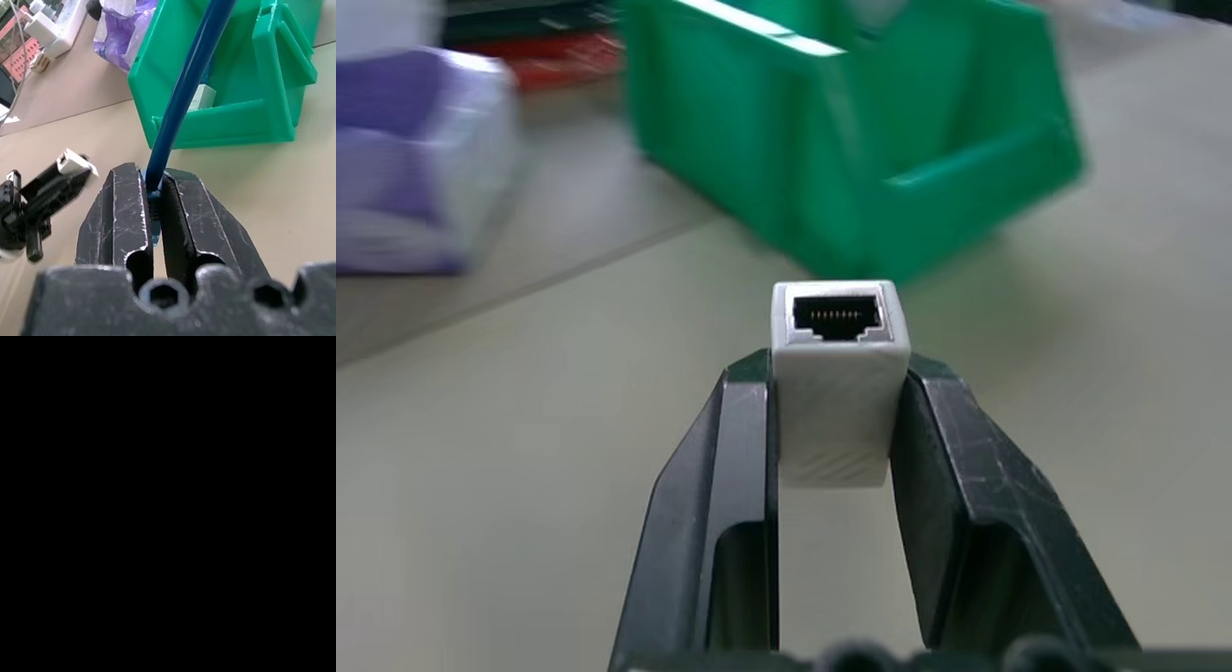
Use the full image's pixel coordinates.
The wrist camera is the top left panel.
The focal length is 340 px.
**The point at x=102, y=223 to the point at x=242, y=191, how far in centimeters?**
I get 19.5 cm.

**The point at x=259, y=50 to the point at x=69, y=123, how far in centimeters?**
I get 32.1 cm.

**The point at x=261, y=149 to the point at x=186, y=165, how far in centimeters?**
I get 6.5 cm.

**From the camera's point of view, which is nearer: the point at x=220, y=99 or the point at x=69, y=123?**
The point at x=220, y=99 is nearer the lens.

**From where this photo was taken, how far away is the point at x=242, y=191 in centimeters?**
Approximately 25.3 cm.

**which of the point at x=259, y=50 and the point at x=261, y=149 does the camera see from farther away**
I'd go with the point at x=261, y=149.

**For the point at x=102, y=223 and the point at x=186, y=165, whose distance to the camera is larger?**
The point at x=186, y=165 is further away.

